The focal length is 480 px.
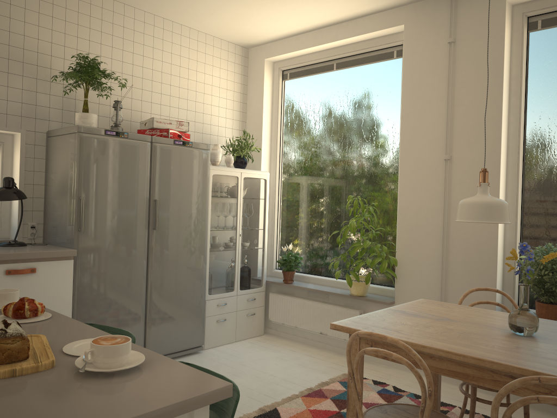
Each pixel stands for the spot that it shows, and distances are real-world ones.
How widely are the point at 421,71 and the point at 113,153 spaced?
2.40 metres

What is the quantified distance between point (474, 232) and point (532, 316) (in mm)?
1537

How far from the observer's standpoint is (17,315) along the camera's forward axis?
1560 millimetres

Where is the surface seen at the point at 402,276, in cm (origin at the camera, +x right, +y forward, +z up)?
(98, 383, -57)

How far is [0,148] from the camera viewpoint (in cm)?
349

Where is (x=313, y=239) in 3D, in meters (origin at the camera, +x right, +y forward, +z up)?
(0.33, 4.66, -0.33)

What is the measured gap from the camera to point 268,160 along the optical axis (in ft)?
16.4

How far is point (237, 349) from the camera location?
420 centimetres

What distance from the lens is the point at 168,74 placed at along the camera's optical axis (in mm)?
4343

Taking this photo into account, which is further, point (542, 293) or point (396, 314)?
point (542, 293)

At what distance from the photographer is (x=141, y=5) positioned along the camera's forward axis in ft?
13.3

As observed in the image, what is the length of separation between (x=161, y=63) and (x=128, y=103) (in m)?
0.51

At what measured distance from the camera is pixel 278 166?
196 inches

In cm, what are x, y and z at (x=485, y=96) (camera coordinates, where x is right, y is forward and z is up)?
(147, 343, 78)

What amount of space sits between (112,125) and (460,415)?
10.7ft

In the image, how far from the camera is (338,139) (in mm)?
4486

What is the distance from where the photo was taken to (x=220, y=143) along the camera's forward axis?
482cm

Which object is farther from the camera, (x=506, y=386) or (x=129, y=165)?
(x=129, y=165)

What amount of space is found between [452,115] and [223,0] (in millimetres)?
2010

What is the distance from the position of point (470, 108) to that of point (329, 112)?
4.62 ft

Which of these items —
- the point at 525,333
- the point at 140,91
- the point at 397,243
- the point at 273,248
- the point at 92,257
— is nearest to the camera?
the point at 525,333

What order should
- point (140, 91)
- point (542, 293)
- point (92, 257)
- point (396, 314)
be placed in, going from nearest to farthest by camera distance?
1. point (396, 314)
2. point (542, 293)
3. point (92, 257)
4. point (140, 91)

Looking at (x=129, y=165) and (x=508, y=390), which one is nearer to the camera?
(x=508, y=390)
